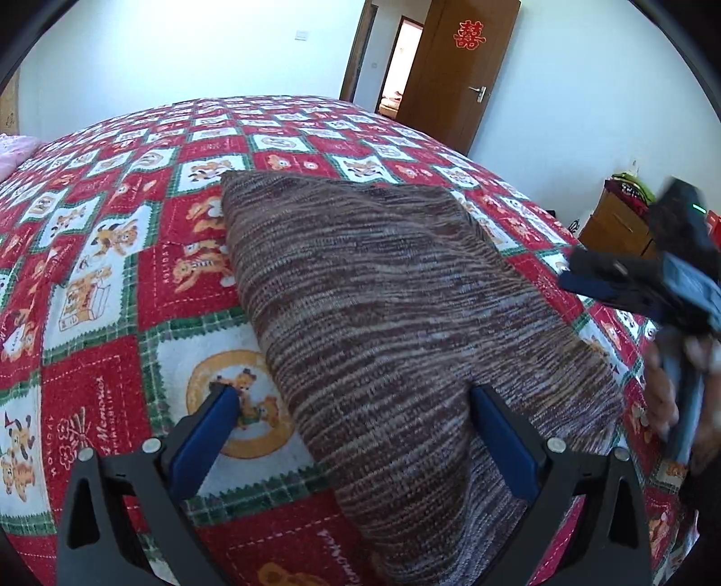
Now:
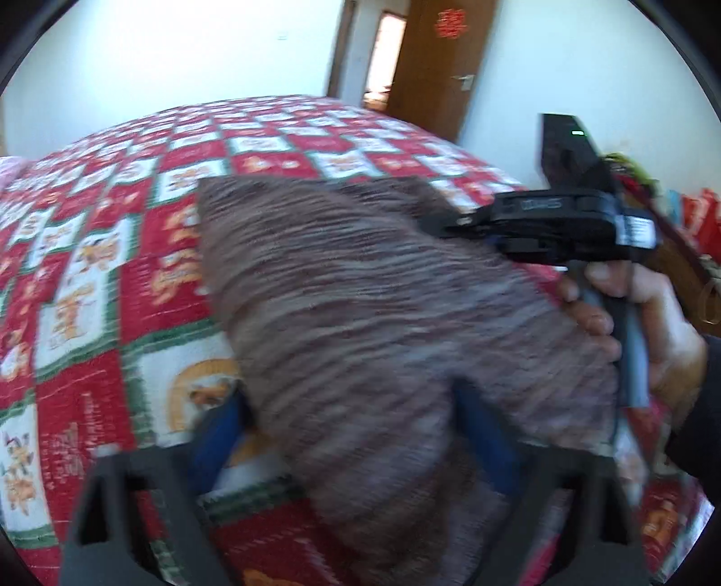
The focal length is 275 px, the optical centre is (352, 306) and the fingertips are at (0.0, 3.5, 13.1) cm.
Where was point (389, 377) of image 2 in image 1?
[415, 378]
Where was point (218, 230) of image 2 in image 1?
[248, 224]
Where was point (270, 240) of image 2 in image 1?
[302, 238]
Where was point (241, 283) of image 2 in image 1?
[273, 279]
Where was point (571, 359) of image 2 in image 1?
[575, 371]
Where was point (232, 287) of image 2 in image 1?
[264, 282]
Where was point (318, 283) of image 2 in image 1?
[350, 284]
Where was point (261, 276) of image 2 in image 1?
[294, 274]
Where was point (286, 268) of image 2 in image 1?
[319, 267]
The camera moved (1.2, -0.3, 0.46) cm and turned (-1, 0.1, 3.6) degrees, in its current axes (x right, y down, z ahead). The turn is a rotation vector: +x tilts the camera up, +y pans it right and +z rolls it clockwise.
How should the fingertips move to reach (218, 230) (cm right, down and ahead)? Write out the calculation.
Match in image 1: (248, 224)
Lens distortion: too large to triangulate
Estimated depth ≈ 13.8 cm
Right of the camera ≈ -7.6 cm
Down from the camera ≈ -4.3 cm
Offset = (right, down, depth) - fingertips = (-7.6, -4.3, 13.8) - (0.0, 3.5, 13.1) = (-7.6, -7.8, 0.7) cm
Would the fingertips close on that exact spot? no
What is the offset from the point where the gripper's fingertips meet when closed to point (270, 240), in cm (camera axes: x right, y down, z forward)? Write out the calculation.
Match in image 1: (302, 238)
Lens distortion: too large to triangulate
Estimated depth ≈ 12.8 cm
Right of the camera ≈ -4.1 cm
Down from the camera ≈ -3.3 cm
Offset = (right, down, depth) - fingertips = (-4.1, -3.3, 12.8) - (0.0, 3.5, 13.1) = (-4.1, -6.8, -0.3) cm
Would the fingertips close on that exact spot? no
